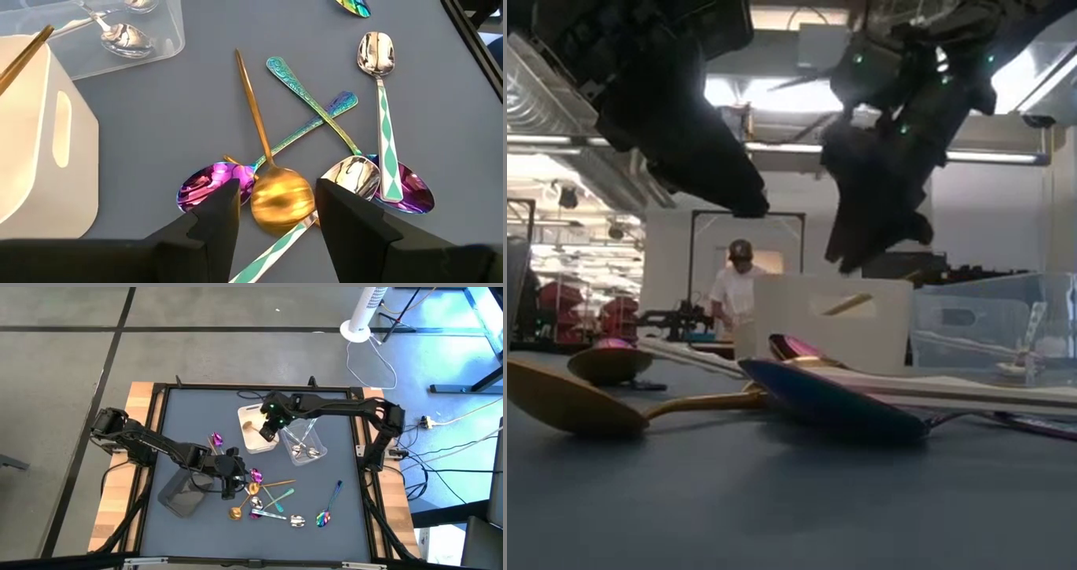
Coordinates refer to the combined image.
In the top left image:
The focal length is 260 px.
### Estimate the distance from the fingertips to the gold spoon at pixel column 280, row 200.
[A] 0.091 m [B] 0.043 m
A

